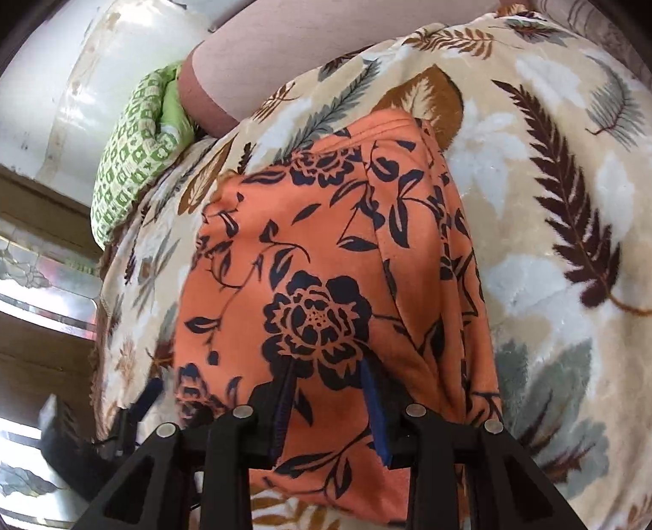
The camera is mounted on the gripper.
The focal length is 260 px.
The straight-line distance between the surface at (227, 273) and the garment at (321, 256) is four inches.
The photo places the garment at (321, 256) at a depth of six inches.
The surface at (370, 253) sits five inches from the camera.
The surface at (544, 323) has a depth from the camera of four inches.
